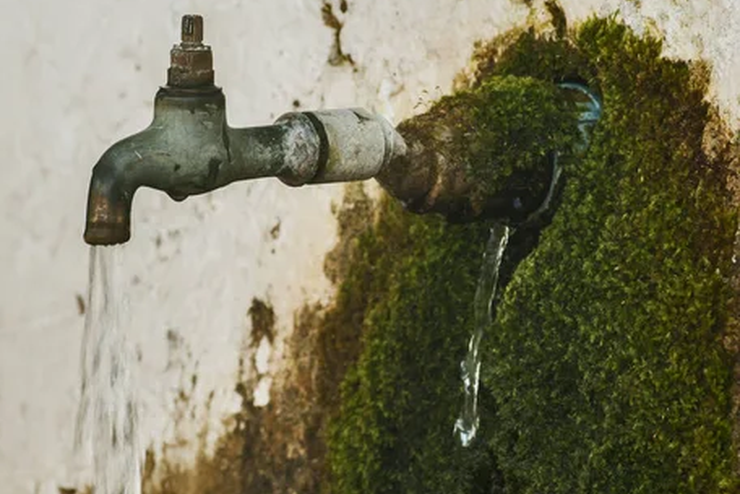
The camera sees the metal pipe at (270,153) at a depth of 83 cm.
